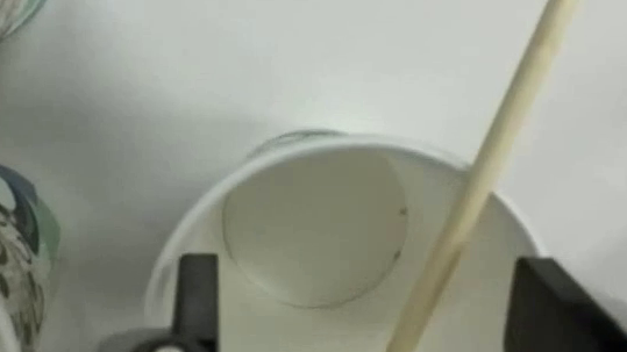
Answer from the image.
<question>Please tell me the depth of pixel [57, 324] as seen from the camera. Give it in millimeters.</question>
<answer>292 mm</answer>
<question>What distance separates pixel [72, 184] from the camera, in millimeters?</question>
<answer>283 mm</answer>
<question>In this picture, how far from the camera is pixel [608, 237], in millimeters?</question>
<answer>300 mm</answer>
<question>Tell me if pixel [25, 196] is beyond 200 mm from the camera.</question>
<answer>yes</answer>
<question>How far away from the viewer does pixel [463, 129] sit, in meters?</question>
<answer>0.289 m</answer>
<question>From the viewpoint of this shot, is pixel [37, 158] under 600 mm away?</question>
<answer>yes</answer>
